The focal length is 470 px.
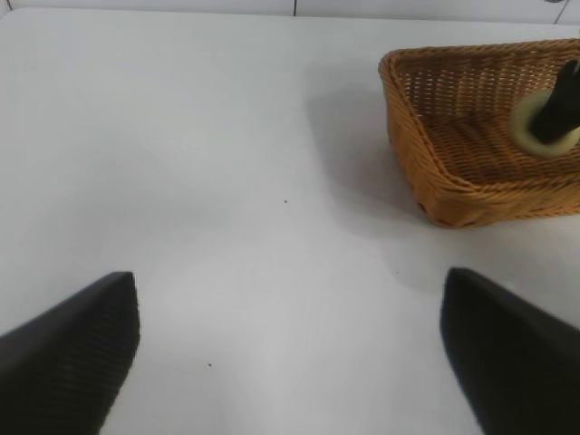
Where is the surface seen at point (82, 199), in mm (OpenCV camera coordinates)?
(-203, -5, 450)

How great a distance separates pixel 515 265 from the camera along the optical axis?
42.6 centimetres

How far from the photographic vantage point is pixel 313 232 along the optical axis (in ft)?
1.442

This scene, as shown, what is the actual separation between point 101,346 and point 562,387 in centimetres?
8.9

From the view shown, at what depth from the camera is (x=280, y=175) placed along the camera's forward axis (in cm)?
48.6

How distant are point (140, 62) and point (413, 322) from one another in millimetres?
450

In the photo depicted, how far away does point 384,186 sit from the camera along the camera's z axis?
0.484 meters

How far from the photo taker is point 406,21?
2.280 ft

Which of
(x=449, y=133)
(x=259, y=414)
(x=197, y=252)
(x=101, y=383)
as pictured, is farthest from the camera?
(x=449, y=133)

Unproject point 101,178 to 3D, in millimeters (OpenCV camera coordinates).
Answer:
(-194, -27, 468)

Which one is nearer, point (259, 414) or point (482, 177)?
point (259, 414)

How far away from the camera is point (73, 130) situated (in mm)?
509

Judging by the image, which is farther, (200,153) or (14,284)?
(200,153)

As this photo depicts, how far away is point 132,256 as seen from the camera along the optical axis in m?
0.411

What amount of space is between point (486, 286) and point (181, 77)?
535mm

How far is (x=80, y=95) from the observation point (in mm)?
545

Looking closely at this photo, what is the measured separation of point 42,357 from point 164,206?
1.252 feet

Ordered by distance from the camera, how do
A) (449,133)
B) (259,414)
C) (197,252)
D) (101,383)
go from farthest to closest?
(449,133) > (197,252) > (259,414) > (101,383)

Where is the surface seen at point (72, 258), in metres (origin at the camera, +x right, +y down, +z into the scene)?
(-0.193, 0.046, 0.407)

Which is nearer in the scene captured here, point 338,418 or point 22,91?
point 338,418

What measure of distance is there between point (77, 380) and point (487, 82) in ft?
1.723

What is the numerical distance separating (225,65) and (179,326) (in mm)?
357

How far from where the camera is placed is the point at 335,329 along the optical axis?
376mm
